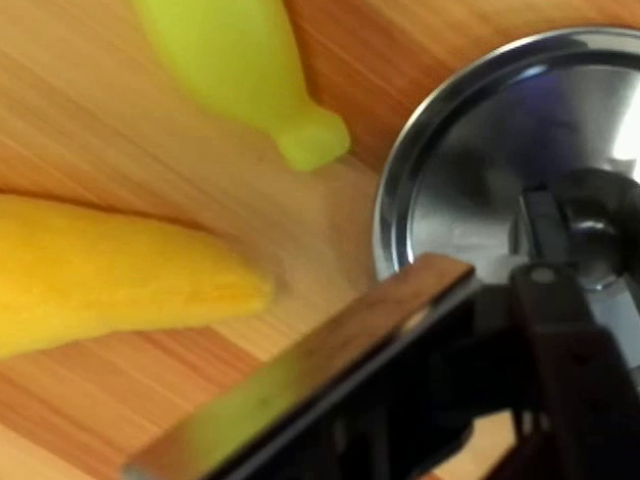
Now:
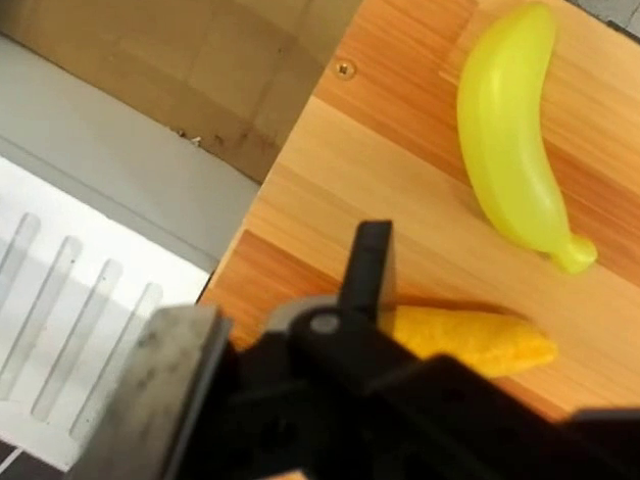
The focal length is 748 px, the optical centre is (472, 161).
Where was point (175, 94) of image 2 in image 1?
out of view
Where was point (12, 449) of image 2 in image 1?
out of view
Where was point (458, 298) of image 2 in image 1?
[132, 195]
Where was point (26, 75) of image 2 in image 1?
out of view
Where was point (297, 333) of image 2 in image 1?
on the gripper
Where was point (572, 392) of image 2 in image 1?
hidden
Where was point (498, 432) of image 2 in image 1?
on the gripper
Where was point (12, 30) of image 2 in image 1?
out of view
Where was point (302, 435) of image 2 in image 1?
on the gripper
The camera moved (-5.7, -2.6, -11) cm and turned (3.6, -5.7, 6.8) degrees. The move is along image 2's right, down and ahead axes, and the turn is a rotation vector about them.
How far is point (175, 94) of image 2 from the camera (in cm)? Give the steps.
Match in image 1: out of view, so can't triangulate
Depth: about 37.5 cm
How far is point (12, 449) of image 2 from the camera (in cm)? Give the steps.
Match in image 1: out of view, so can't triangulate
Depth: about 31.5 cm
